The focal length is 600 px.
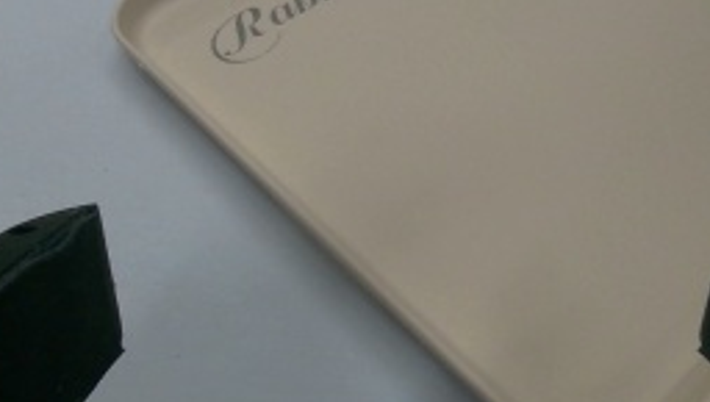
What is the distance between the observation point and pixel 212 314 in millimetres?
178

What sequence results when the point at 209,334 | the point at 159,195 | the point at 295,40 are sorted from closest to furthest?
1. the point at 209,334
2. the point at 159,195
3. the point at 295,40

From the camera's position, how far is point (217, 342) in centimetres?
17.2

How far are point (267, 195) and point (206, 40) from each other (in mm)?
90

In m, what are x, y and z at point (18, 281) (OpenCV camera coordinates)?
(-0.040, 0.010, 0.071)

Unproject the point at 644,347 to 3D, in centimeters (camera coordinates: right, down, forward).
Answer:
(7.8, 4.0, 15.8)

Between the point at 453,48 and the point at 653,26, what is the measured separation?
80 millimetres

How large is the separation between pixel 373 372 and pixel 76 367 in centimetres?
9.4

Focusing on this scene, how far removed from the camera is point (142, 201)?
20.8 cm

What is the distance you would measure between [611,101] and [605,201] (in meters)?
0.046

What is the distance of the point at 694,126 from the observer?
0.677ft

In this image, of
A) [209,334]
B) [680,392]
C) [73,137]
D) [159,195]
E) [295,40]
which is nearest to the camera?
[680,392]

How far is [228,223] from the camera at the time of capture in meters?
0.199

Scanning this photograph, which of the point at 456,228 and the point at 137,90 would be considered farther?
the point at 137,90

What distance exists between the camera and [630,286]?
17.0cm

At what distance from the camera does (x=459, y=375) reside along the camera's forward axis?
151 mm

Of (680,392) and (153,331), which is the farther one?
(153,331)

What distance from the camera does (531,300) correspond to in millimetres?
170

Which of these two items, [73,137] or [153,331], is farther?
[73,137]

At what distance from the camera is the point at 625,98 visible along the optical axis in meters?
0.217

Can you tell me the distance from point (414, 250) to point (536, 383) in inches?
2.08

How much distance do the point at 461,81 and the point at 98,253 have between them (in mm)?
170

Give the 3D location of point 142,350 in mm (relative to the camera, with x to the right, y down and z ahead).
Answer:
(-61, 43, 172)
